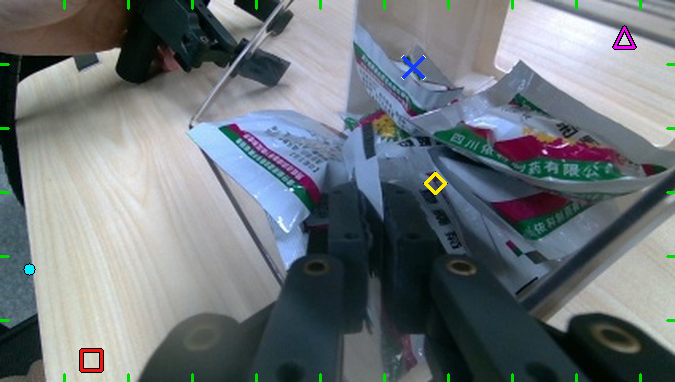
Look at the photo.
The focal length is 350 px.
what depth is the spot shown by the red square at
16.9 cm
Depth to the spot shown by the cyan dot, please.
102.8 cm
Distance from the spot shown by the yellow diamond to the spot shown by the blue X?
7.9 cm
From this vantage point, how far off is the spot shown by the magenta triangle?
25.8 cm
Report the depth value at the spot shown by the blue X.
18.4 cm
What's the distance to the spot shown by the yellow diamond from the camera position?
13.7 cm
